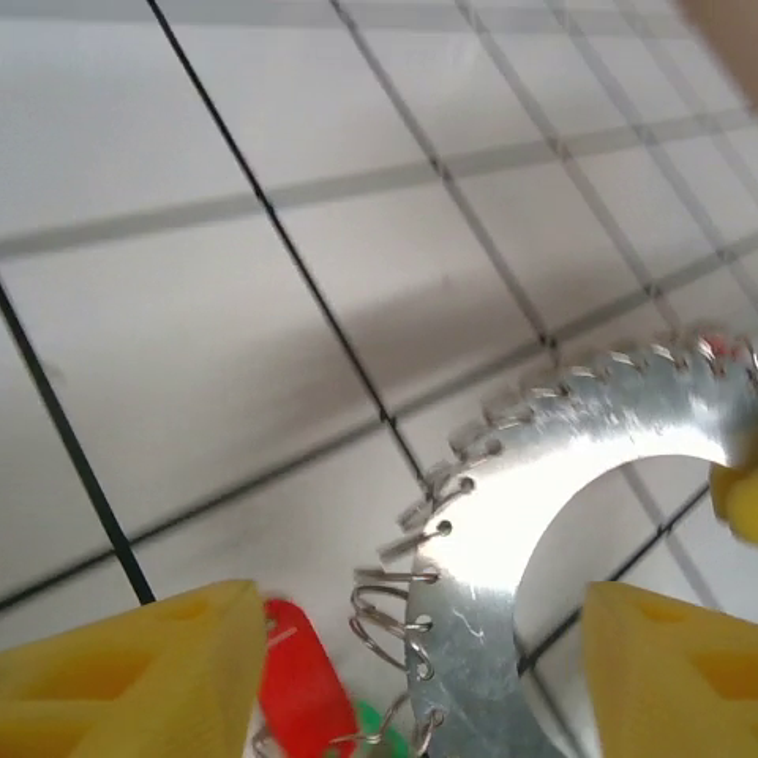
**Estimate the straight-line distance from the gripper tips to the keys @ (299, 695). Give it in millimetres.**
Approximately 106 mm

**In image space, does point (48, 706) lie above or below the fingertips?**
Below

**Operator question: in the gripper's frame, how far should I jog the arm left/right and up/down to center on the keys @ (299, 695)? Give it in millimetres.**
Left: 34 mm and down: 86 mm

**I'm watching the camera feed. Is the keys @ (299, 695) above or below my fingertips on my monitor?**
Below

